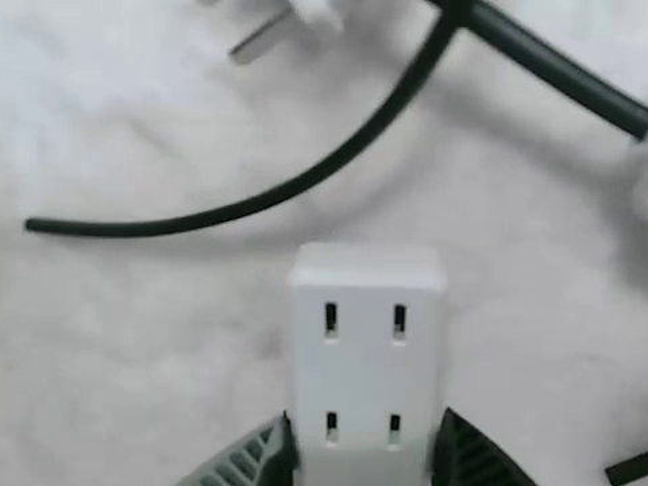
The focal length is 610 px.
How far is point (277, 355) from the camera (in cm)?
14.2
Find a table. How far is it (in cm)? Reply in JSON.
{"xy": [72, 405], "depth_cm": 15.0}
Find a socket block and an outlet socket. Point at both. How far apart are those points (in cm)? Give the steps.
Socket block: at (365, 365), depth ≈ 10.6 cm
Outlet socket: at (365, 324), depth ≈ 10.3 cm
Gap in the image plane ≈ 0.7 cm
Depth gap = 10.6 - 10.3 = 0.3 cm
Straight-line distance = sqrt(gap in the image plane^2 + depth gap^2) = sqrt(0.7^2 + 0.3^2) = 0.8 cm
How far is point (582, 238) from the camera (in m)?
0.128
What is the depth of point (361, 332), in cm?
10.4
